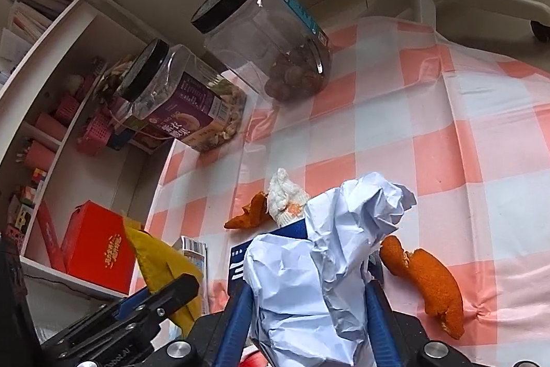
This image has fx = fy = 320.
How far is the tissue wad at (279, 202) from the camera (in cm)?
28.2
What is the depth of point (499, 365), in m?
0.15
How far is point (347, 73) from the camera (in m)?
0.34
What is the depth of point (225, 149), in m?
0.43
